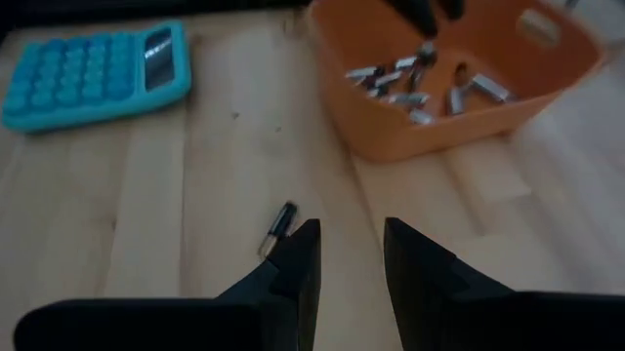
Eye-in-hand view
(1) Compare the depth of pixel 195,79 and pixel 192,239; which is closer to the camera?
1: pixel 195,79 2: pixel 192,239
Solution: 2: pixel 192,239
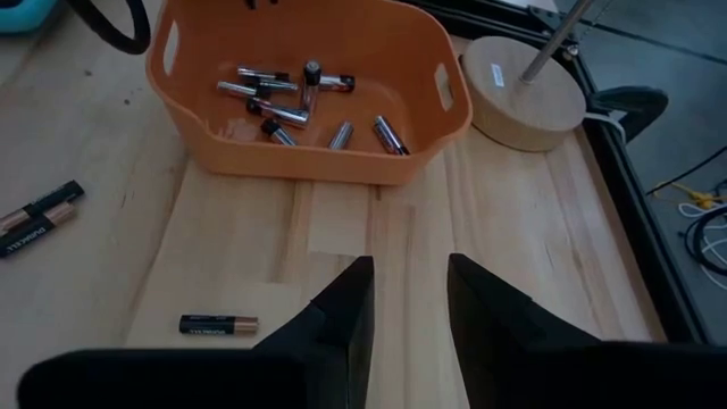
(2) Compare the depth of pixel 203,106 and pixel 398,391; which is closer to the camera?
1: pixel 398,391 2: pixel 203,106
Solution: 1: pixel 398,391
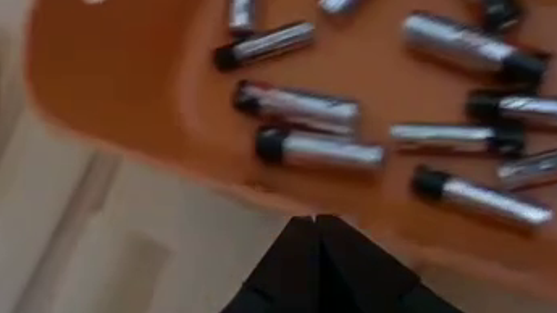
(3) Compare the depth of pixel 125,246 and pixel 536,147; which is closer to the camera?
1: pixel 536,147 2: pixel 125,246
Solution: 1: pixel 536,147
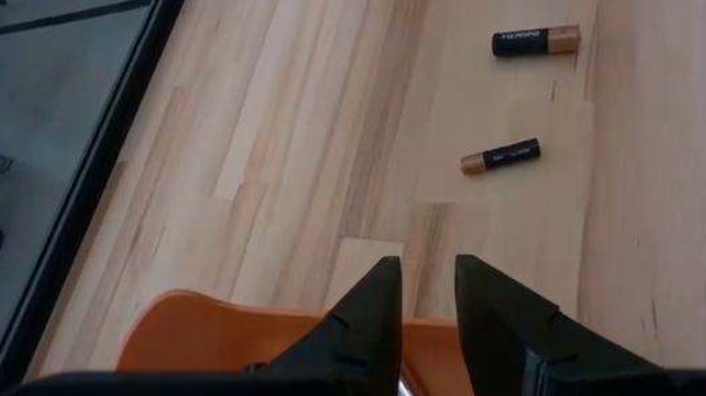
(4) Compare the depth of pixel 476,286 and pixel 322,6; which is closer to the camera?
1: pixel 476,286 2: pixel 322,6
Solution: 1: pixel 476,286
